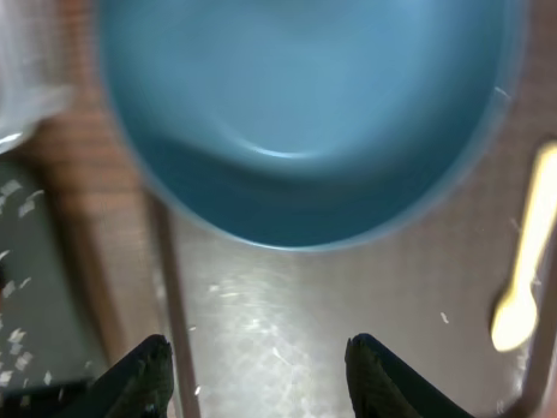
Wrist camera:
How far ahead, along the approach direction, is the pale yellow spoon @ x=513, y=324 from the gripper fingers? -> 16.3 cm or so.
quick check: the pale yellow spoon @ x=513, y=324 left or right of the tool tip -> Hmm, right.
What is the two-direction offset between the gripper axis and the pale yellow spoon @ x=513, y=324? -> Shift 20.0 cm right and 13.6 cm down.
